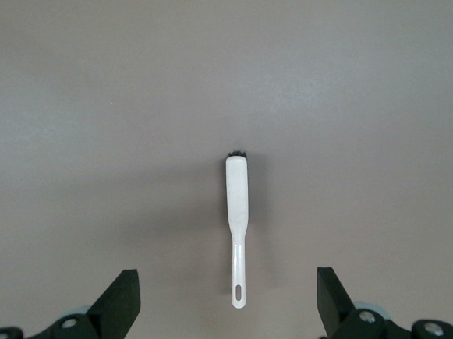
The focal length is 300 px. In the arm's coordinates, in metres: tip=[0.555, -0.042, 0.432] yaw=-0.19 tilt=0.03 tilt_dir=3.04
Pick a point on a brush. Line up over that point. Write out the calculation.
Brush: at (236, 167)
Where the gripper would land: (246, 170)
Gap right in the image ≈ -0.017 m
Gap up in the image ≈ 0.007 m
Image right, in the arm's axes = (cos(yaw), sin(yaw)) = (cos(-0.19), sin(-0.19)) = (0.982, -0.189)
Image up, in the arm's axes = (-sin(yaw), cos(yaw)) = (0.189, 0.982)
Move = gap right × image right + gap up × image up = -0.017 × (0.982, -0.189) + 0.007 × (0.189, 0.982) = (-0.015, 0.010) m
New position = tip + move = (0.555, -0.042) + (-0.015, 0.010) = (0.540, -0.032) m
Length of the move = √((-0.015)² + 0.010²) = 0.018 m
Lined up before moving (within 0.02 m)? 0.018 < 0.02, so yes
